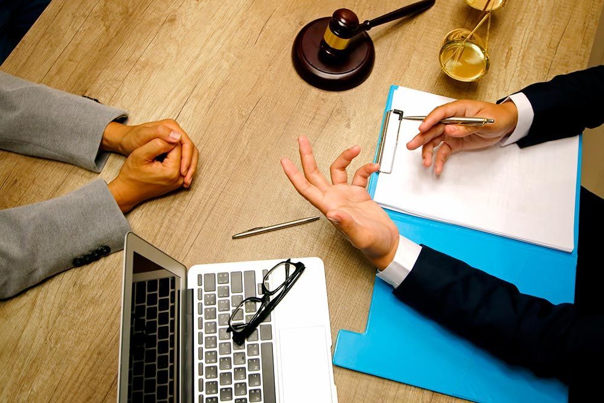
The white document page @ (482, 183) has a depth from the camera of 84.1 centimetres.
The distance between the lens and the metal clipboard clip @ (390, 146) is 84.5 centimetres.
The white document page @ (482, 183) lies at a distance from the wooden sound block @ (334, 67) of about 27.5 centimetres.
The camera sees the wooden sound block @ (334, 67) at a depth of 84.9 centimetres.
The distance separating the eyeglasses @ (264, 300) and the metal clipboard clip @ (390, 146) is roughly 28.7 centimetres.
Along the camera's viewing axis, the spot at pixel (46, 116) is 82.1 centimetres out.
